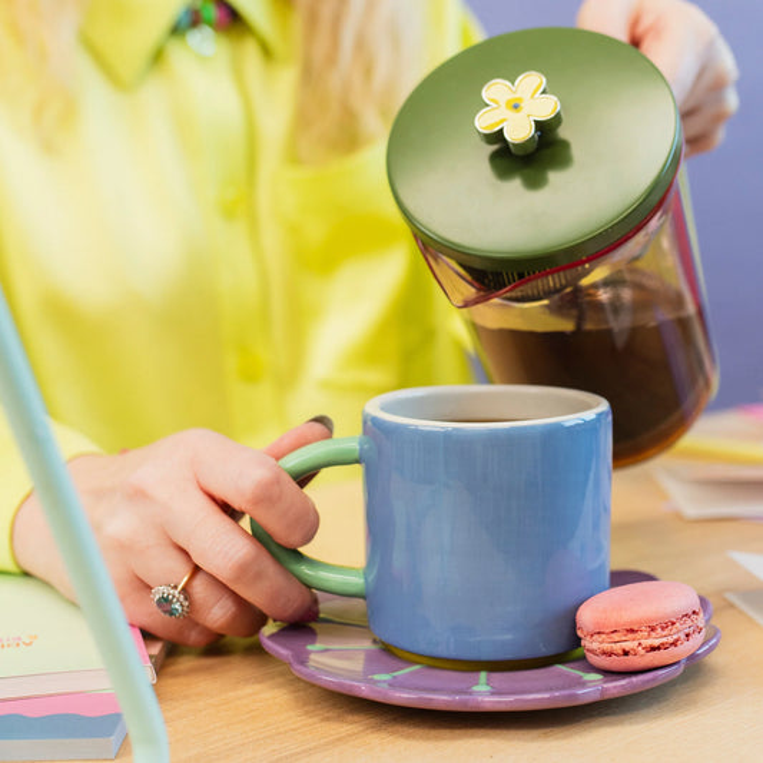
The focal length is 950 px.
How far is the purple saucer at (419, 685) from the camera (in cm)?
35.5
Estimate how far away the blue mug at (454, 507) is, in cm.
36.4
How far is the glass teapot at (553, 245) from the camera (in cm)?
41.9
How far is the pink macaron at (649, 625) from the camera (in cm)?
35.4
